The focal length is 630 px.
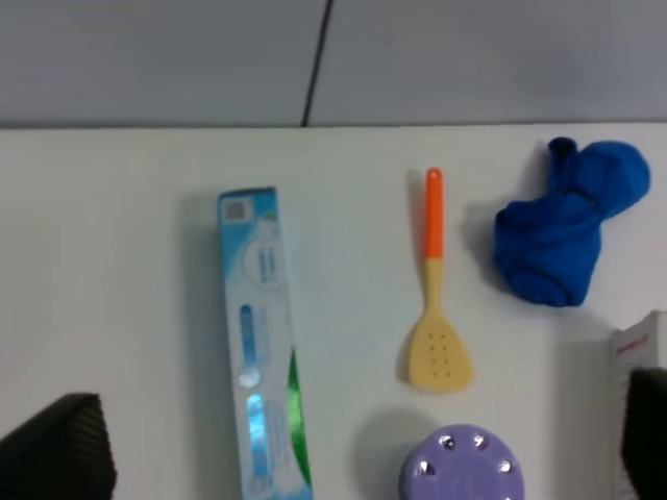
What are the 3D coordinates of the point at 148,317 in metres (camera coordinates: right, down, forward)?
(-0.136, 0.045, 0.453)

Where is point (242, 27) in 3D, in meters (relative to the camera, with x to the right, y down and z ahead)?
(-0.063, -0.147, 0.413)

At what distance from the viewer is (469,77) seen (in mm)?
487

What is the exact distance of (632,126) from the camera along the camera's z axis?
0.58 m

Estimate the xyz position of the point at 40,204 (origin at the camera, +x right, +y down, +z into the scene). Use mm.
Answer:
(-219, -36, 467)

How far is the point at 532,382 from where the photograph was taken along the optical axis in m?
0.49

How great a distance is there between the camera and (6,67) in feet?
1.40

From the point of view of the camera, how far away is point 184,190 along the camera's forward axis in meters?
0.49

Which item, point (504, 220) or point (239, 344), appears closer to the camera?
point (239, 344)

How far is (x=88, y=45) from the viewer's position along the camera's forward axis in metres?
0.42

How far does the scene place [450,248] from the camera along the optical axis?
20.24 inches

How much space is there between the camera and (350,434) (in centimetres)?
45.1

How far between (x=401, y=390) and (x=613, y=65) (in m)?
0.30

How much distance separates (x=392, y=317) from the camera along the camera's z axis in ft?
1.59

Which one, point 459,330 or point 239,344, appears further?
point 459,330

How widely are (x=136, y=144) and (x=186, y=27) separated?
0.400 feet

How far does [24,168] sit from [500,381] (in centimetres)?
39.1

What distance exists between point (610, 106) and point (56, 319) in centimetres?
47.6

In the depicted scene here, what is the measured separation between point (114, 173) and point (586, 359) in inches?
15.49

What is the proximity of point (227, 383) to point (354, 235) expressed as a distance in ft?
0.49
